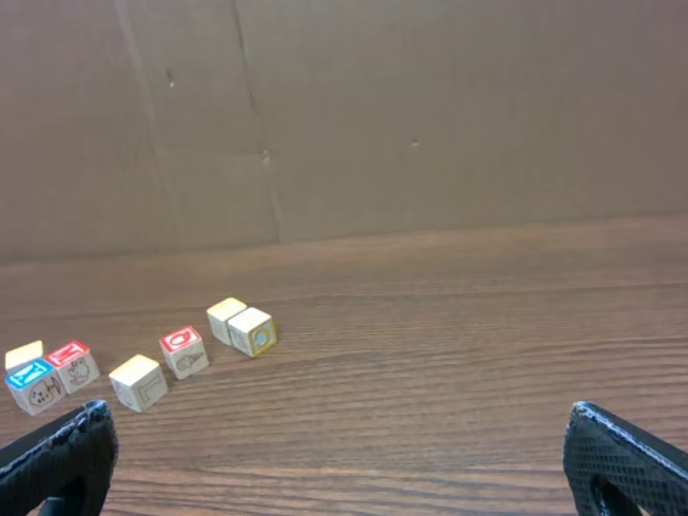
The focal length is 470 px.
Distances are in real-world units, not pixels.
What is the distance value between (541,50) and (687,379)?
1.212ft

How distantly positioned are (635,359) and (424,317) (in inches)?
6.80

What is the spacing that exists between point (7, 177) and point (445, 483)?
0.714 metres

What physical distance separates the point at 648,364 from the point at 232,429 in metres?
0.318

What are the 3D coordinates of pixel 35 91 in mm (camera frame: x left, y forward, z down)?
(407, 600, -220)

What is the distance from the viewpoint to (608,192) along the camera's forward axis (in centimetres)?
58.2

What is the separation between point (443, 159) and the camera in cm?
58.4

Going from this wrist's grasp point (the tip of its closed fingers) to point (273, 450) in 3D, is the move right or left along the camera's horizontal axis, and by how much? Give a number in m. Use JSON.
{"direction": "left", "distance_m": 0.048}

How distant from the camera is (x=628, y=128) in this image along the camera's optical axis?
21.52 inches

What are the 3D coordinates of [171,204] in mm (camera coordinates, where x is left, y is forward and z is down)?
(242, 647, -75)

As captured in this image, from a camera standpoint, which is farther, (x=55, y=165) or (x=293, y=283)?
(x=55, y=165)

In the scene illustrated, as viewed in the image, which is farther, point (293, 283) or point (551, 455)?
point (293, 283)

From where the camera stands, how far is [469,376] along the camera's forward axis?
0.366 meters

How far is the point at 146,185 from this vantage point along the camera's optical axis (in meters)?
0.640

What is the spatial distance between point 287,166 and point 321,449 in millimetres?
387

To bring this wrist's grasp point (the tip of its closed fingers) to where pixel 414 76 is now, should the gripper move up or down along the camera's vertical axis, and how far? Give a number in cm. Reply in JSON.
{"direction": "up", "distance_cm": 24.7}

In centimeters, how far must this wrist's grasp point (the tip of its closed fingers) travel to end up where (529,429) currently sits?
26.4

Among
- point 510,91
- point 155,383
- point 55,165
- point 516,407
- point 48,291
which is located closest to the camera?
point 516,407

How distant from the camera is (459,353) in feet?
1.287

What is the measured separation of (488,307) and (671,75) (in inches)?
13.60

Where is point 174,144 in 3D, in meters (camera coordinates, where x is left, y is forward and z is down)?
(0.225, 0.610, -0.151)

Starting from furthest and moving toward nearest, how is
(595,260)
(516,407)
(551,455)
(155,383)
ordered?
1. (595,260)
2. (155,383)
3. (516,407)
4. (551,455)

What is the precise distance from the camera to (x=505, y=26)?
51.3 centimetres

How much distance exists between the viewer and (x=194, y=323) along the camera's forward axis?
488mm

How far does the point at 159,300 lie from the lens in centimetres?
54.5

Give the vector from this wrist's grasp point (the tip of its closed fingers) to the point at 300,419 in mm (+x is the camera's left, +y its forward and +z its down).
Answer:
(31, 252, 86)
